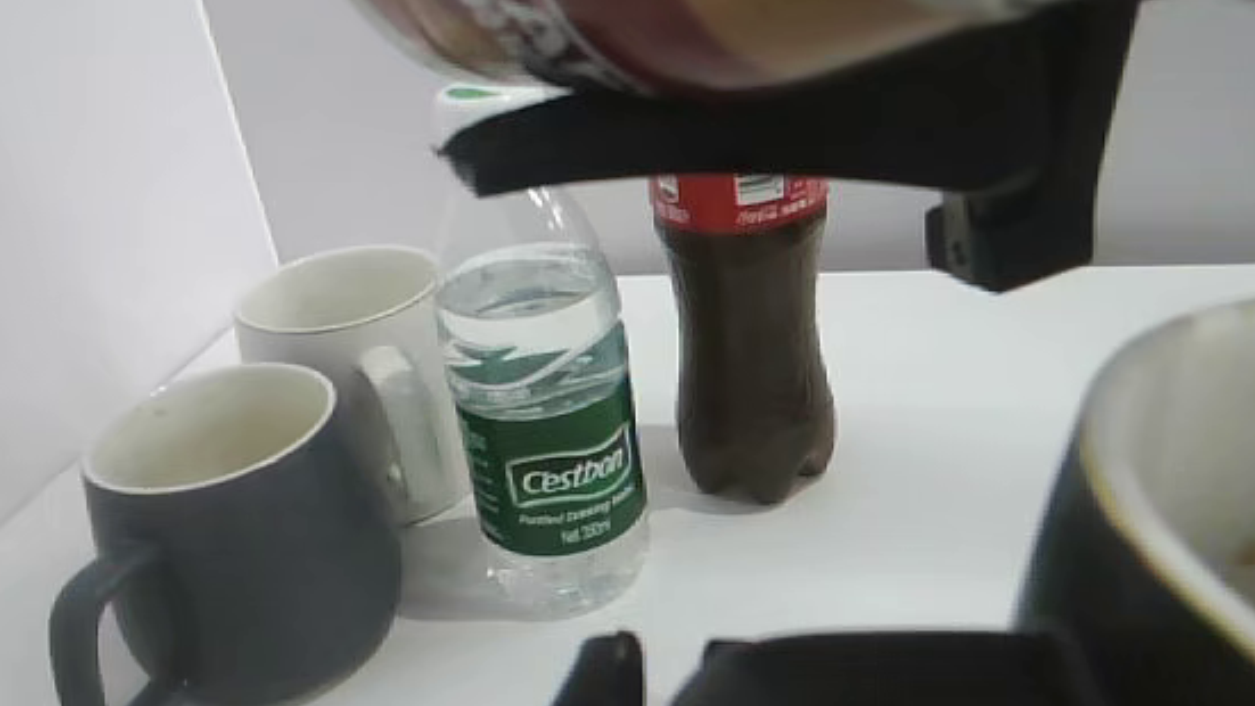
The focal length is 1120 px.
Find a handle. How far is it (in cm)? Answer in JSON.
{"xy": [411, 472], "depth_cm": 41.3}
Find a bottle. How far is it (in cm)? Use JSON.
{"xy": [529, 306], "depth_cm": 33.4}
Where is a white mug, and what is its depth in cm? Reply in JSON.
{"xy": [356, 329], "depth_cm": 40.8}
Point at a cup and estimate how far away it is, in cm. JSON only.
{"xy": [244, 568], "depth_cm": 33.4}
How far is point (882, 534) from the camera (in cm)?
40.7
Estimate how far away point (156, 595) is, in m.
0.333
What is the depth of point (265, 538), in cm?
33.4
